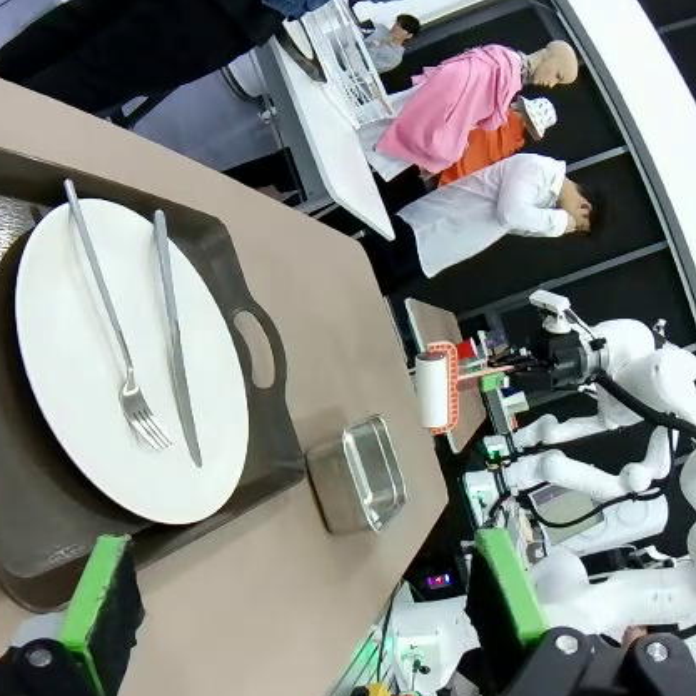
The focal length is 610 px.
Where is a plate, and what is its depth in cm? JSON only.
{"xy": [70, 388], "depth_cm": 37.1}
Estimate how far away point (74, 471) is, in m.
0.369
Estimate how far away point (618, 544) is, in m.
4.050
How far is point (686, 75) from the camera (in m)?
3.712
